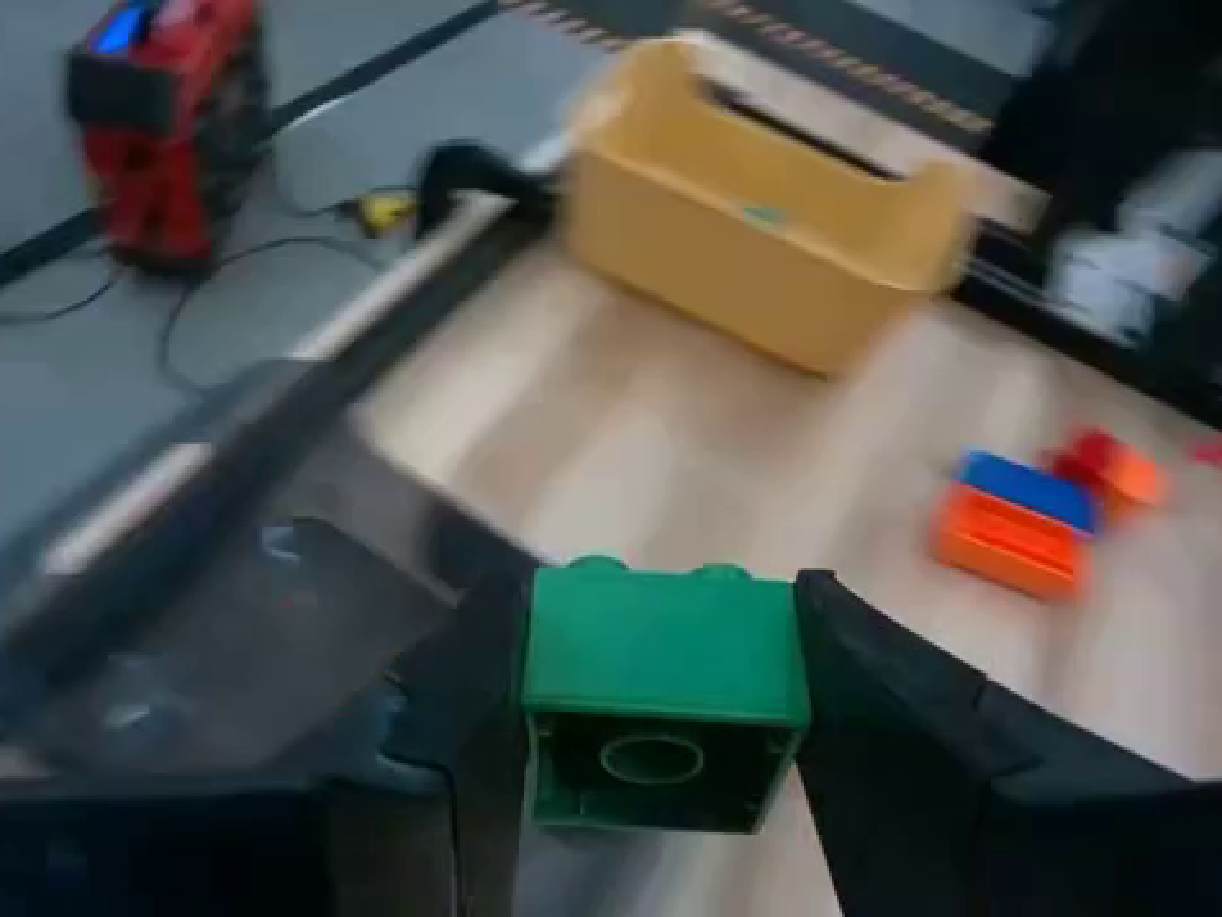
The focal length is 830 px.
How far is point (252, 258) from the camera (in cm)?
158.4
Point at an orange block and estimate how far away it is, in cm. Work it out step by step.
Location: (999, 540)
Edge pixels: (940, 518), (1082, 571)
Apparent size = √((1082 - 940)² + (571 - 518)²) = 152 px
True size ≈ 6.7 cm
Distance = focal length · true size / apparent size = 830 · 6.7 / 152 = 36.6 cm
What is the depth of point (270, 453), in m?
0.298
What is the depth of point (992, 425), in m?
0.457
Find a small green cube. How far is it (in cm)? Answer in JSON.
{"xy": [663, 658], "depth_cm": 9.3}
